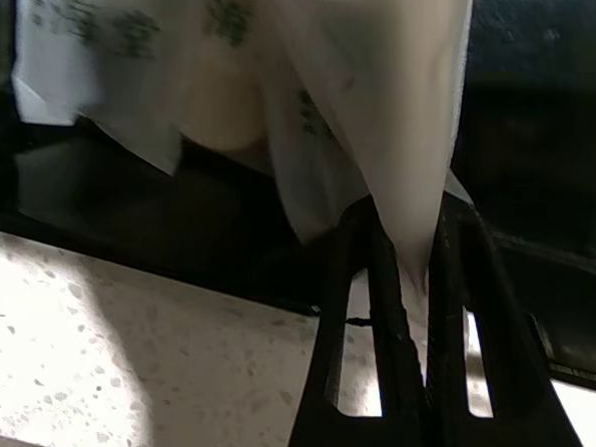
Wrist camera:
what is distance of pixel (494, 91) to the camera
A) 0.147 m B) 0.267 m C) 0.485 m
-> A)
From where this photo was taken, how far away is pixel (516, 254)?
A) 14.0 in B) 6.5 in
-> B)
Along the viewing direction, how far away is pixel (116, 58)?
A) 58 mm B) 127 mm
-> B)
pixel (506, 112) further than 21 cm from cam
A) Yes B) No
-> B)
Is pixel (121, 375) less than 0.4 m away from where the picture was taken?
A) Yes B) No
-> A)
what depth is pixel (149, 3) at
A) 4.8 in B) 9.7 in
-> A)
